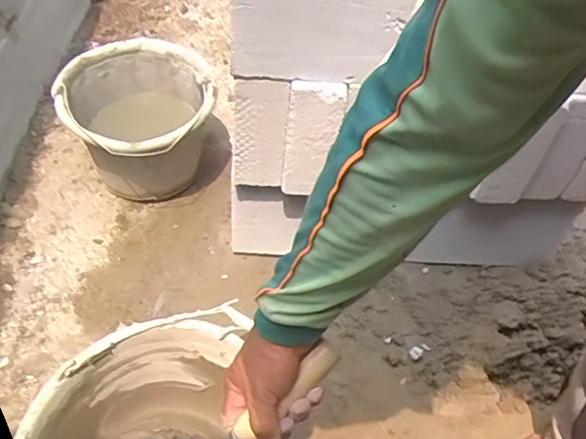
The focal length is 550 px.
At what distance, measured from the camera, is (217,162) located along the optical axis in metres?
1.188

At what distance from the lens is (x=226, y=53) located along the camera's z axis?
139.6cm

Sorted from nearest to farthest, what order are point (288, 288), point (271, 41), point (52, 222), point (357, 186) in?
point (357, 186), point (288, 288), point (271, 41), point (52, 222)

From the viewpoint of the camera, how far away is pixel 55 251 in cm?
99.4

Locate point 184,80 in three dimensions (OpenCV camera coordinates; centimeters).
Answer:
(-21.6, -27.8, 108.6)

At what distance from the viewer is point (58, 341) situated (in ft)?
2.900

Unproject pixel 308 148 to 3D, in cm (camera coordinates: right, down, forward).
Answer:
(2.1, -9.8, 75.7)

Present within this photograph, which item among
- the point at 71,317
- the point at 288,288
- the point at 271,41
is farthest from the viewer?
the point at 71,317

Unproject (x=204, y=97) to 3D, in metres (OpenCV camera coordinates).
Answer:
(-0.159, -0.220, 0.979)

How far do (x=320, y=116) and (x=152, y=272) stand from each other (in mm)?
450

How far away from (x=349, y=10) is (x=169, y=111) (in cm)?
55.9

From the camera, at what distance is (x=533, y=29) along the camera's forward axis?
0.254 meters

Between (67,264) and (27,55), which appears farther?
(27,55)

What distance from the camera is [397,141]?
1.145 ft

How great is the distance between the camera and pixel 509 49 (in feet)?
0.876

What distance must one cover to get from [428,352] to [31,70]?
979 mm

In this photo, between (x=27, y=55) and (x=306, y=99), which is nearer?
(x=306, y=99)

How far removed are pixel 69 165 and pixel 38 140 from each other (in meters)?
0.096

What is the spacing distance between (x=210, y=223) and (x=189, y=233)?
0.146ft

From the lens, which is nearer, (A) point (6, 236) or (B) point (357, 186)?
(B) point (357, 186)

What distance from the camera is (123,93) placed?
43.08 inches

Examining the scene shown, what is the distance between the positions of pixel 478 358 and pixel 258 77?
21.03 inches

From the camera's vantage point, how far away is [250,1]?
0.608m
